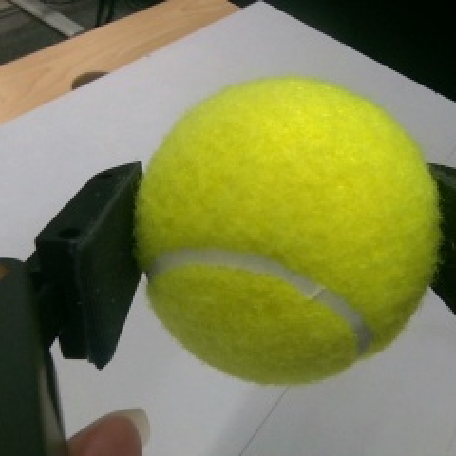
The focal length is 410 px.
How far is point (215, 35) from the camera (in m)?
0.469
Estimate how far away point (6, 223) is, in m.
0.275
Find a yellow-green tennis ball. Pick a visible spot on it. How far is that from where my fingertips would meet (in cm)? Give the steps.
Where the fingertips would meet: pixel (272, 210), depth ≈ 10.8 cm
Yellow-green tennis ball: pixel (285, 234), depth ≈ 6.0 cm
Forward = object depth − fingertip depth = 6.0 − 10.8 = -4.8 cm
Right of the fingertips ≈ 0.0 cm
Down from the fingertips ≈ 0.6 cm
Distance = √(forward² + right² + down²) = √((-4.8)² + 0.0² + 0.6²) = 4.8 cm
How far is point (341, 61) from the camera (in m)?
0.474
